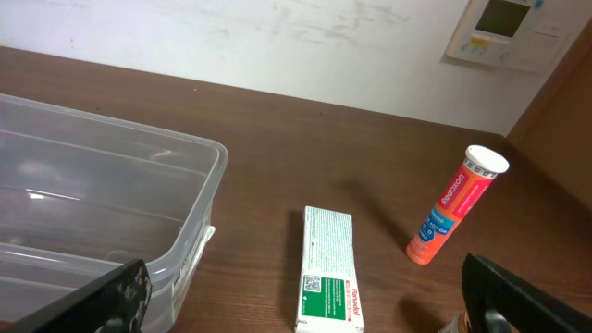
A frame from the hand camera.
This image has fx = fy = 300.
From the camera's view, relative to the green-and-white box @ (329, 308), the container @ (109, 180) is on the left.
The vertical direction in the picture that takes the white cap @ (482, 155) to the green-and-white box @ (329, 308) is down.
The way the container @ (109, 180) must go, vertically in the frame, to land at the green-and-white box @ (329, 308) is down.
